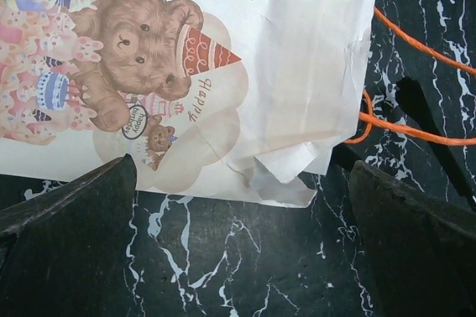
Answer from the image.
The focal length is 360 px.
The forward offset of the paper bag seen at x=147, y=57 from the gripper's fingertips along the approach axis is 3 in.
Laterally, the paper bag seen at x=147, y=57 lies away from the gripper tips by 2 in to the left.
